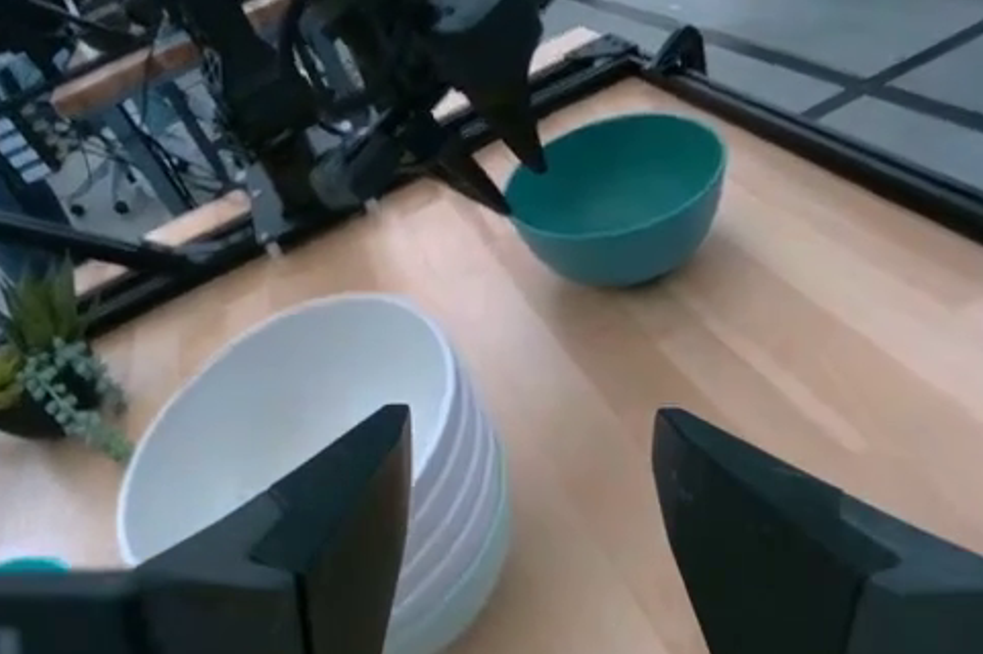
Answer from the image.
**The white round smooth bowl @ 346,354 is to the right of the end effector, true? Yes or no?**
No

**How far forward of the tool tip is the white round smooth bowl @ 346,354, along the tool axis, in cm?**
~20 cm

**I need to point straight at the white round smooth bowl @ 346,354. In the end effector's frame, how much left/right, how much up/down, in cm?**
Left: 8 cm, down: 7 cm

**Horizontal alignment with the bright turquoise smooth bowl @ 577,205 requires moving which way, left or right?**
Right

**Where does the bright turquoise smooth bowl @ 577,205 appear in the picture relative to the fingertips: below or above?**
Above

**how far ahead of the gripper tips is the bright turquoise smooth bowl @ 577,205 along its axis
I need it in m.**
~0.42 m

